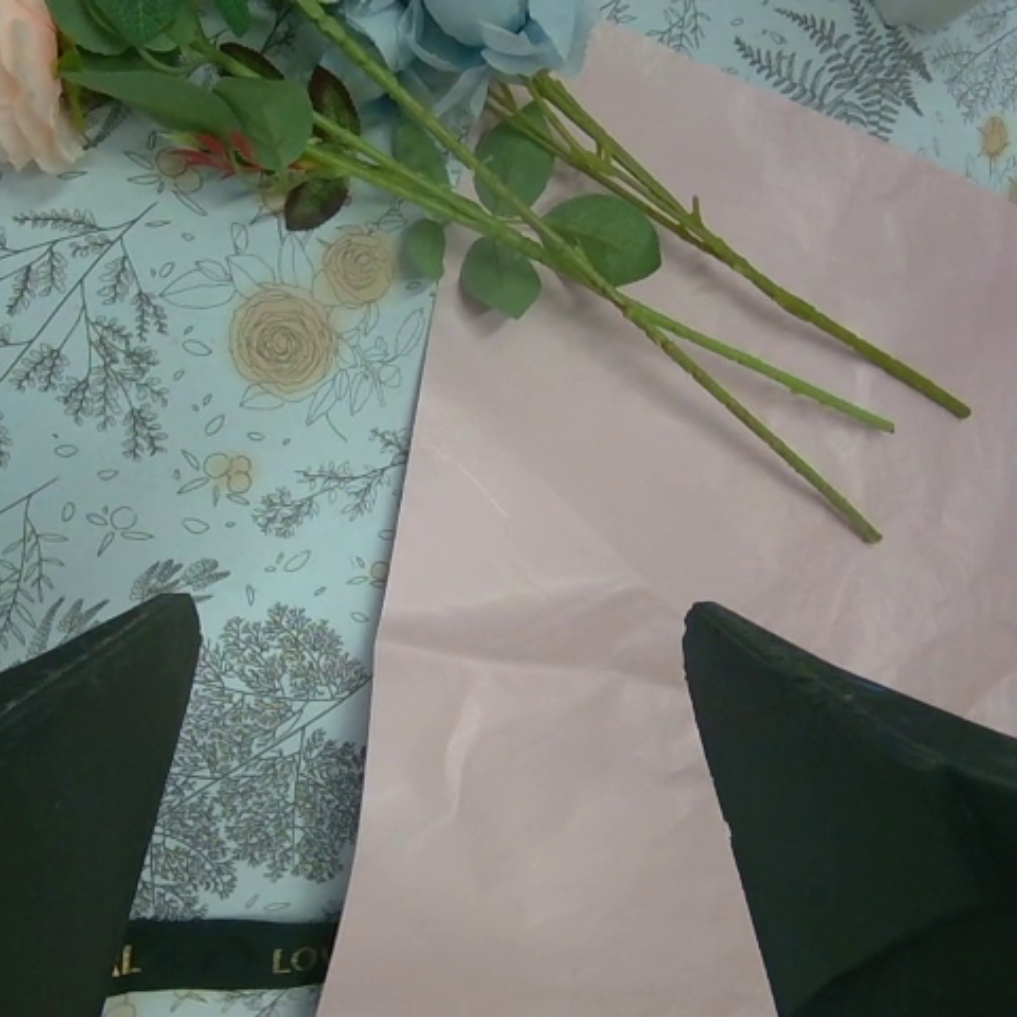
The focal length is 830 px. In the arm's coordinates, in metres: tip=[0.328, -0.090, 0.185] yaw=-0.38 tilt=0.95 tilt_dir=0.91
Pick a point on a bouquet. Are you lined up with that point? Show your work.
Bouquet: at (22, 68)
Spot straight below the gripper: (279, 572)
Gap right in the picture ≈ -0.082 m
Gap up in the picture ≈ 0.144 m
Picture right, in the arm's axes = (cos(yaw), sin(yaw)) = (cos(-0.38), sin(-0.38)) = (0.929, -0.371)
Picture up, in the arm's axes = (-sin(yaw), cos(yaw)) = (0.371, 0.929)
Move = gap right × picture right + gap up × picture up = -0.082 × (0.929, -0.371) + 0.144 × (0.371, 0.929) = (-0.023, 0.164) m
Goal = tip + move = (0.328, -0.090) + (-0.023, 0.164) = (0.305, 0.074) m
Distance to move = √((-0.023)² + 0.164²) = 0.166 m
Lined up (within 0.02 m)? 0.166 ≥ 0.02, so no
